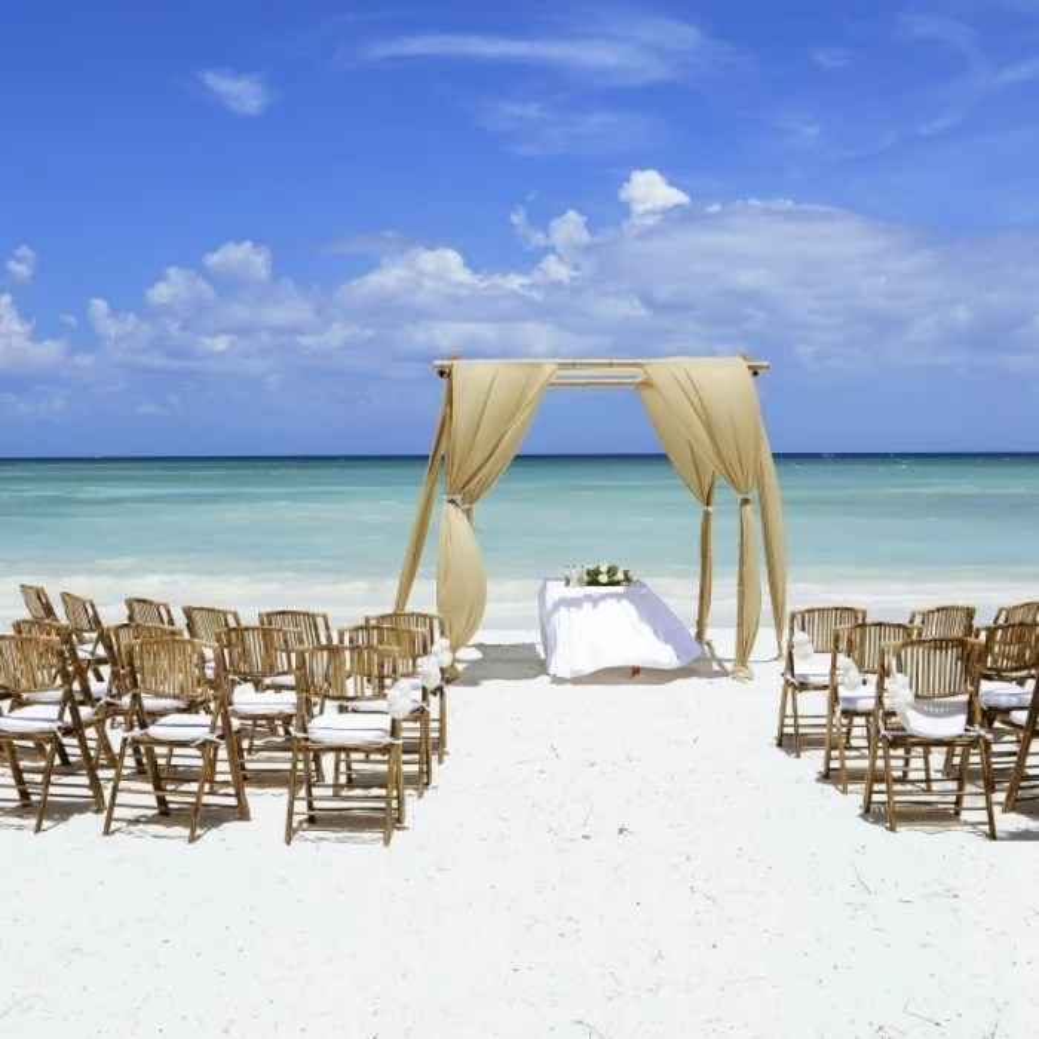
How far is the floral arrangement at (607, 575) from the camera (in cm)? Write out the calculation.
Opposite edges: (582, 576), (632, 576)
Actual size ~ 40.2 cm
Size in pixels = 632 - 582 = 50 px
Focal length ~ 1140 px
Distance from the camera = focal length * actual size / size in pixels = 1140 * 40.2 / 50 = 916.6 cm
